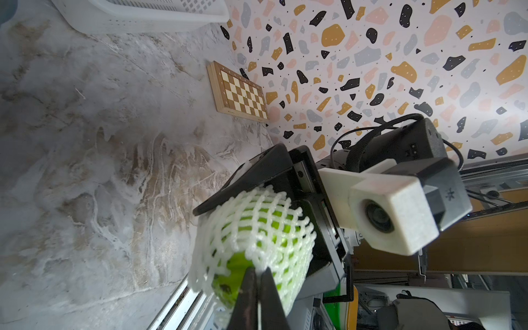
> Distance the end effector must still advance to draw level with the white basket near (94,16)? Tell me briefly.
It's 9.3 inches.
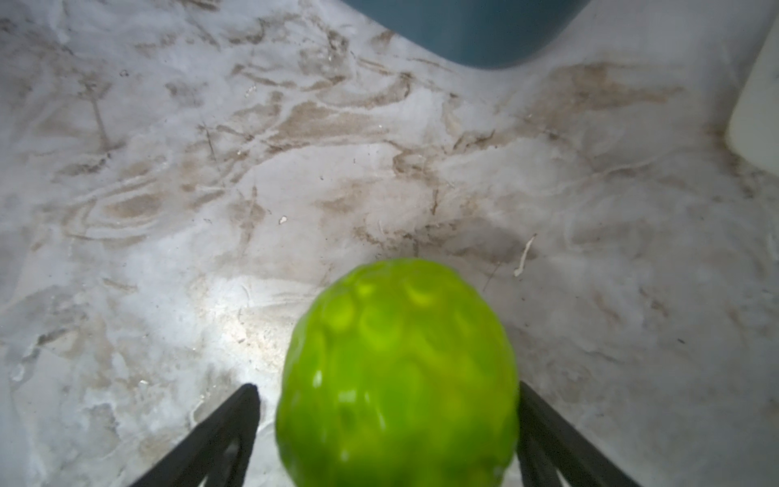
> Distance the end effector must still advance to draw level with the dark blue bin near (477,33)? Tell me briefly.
It's 2.2 inches.
